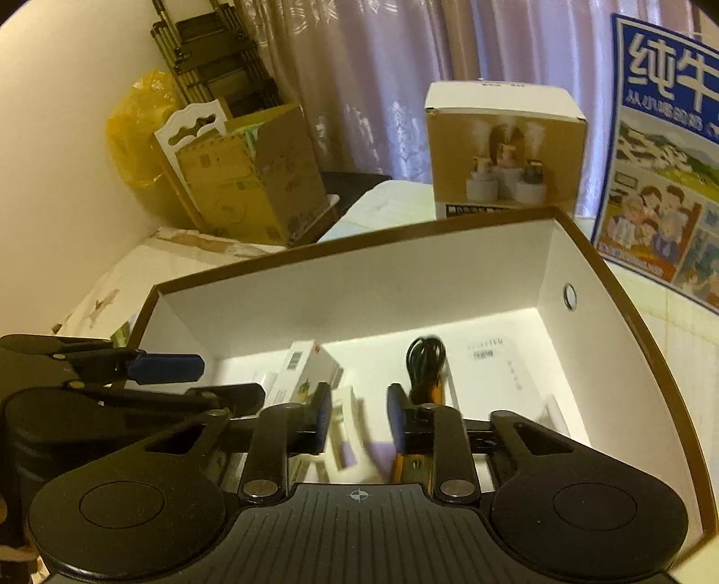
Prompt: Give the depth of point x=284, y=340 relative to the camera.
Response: 31.3 cm

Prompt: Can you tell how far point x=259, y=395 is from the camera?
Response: 18.0 cm

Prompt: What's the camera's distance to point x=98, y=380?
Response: 13.9 cm

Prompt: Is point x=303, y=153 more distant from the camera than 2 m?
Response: no

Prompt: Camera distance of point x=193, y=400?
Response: 13.1 cm

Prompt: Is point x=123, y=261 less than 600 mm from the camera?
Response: no

